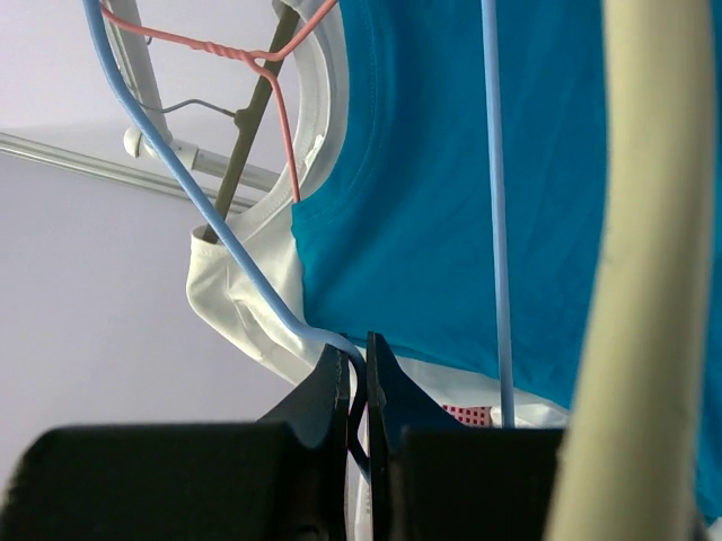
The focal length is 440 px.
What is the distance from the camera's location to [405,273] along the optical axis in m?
0.333

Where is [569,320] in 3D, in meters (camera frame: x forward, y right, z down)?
(0.350, 0.162, 0.036)

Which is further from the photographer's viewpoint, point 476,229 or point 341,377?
point 476,229

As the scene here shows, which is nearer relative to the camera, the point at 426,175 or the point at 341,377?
the point at 341,377

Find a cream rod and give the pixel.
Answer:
[643,272]

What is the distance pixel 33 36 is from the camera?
57.1 centimetres

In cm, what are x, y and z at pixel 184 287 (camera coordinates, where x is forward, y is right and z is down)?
(89.8, -36.9, 2.6)

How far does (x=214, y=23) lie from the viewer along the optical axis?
0.541 meters

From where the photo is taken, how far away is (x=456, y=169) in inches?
10.41

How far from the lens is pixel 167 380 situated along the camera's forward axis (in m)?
0.846

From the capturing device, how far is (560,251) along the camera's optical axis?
0.294m

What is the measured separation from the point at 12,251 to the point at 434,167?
0.860m

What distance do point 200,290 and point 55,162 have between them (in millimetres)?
669

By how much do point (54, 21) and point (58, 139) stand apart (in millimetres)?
276

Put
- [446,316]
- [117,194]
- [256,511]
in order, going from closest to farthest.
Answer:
[256,511] < [446,316] < [117,194]

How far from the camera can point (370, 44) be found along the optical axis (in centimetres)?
22.5

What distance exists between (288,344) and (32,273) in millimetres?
692

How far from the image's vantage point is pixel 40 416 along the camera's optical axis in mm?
752

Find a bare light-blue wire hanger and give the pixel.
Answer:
[193, 182]
